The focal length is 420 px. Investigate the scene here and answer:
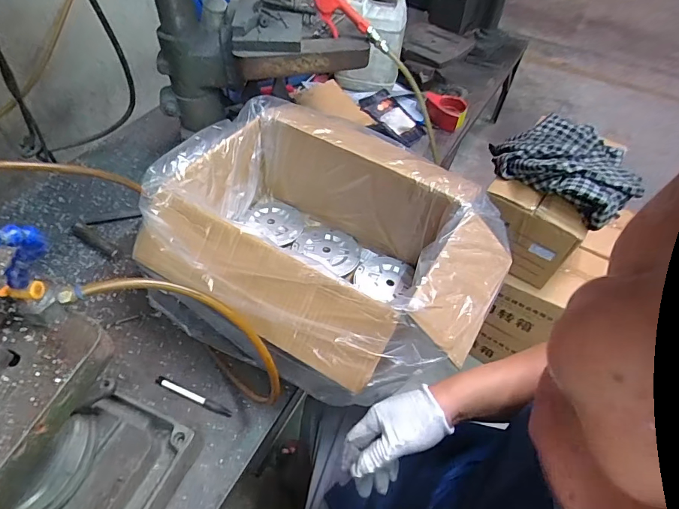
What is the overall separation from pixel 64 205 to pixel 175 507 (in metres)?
0.698

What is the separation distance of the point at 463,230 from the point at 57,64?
1103 millimetres

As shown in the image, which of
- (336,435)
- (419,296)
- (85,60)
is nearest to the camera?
(419,296)

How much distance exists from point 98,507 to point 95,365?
0.247 meters

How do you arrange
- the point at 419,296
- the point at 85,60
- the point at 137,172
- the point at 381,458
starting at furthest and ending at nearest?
the point at 85,60, the point at 137,172, the point at 419,296, the point at 381,458

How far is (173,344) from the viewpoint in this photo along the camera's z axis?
29.12 inches

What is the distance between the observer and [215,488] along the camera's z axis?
604 millimetres

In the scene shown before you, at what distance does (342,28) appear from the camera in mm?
830

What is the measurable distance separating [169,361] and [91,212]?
0.424 m

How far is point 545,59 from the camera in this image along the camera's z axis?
2394mm

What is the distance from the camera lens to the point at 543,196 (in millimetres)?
1002

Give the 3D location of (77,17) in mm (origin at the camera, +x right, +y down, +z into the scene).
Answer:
(-651, -589, 1047)

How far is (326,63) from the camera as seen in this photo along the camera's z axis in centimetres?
79.6

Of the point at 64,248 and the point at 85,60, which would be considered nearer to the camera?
the point at 64,248

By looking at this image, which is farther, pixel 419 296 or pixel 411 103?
pixel 411 103

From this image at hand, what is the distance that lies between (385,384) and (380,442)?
135 millimetres

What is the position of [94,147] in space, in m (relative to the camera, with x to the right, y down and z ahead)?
(-0.625, -0.273, 1.074)

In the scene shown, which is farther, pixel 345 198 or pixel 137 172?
pixel 137 172

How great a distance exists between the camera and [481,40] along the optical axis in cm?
178.5

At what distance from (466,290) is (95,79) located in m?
1.177

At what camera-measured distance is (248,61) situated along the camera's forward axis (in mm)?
781

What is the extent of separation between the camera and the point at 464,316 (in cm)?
59.2

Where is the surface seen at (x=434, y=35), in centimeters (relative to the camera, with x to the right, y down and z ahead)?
(32.8, -75.5, 145.3)
